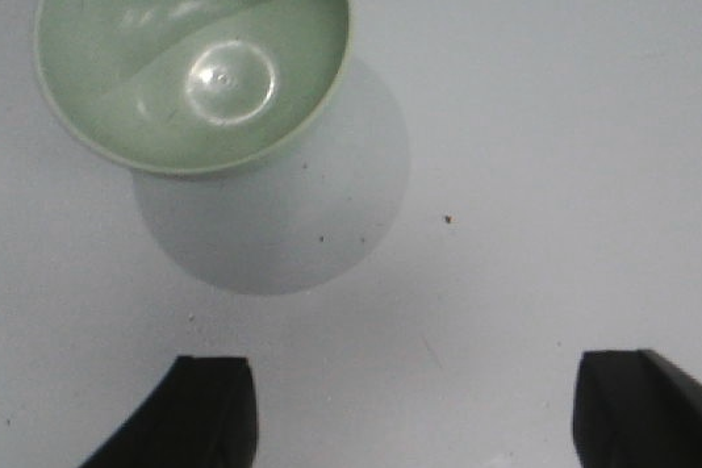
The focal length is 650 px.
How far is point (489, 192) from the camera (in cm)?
33.1
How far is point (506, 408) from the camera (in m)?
0.304
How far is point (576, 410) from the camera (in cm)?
11.3
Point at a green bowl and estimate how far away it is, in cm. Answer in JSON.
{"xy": [191, 44], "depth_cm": 34.7}
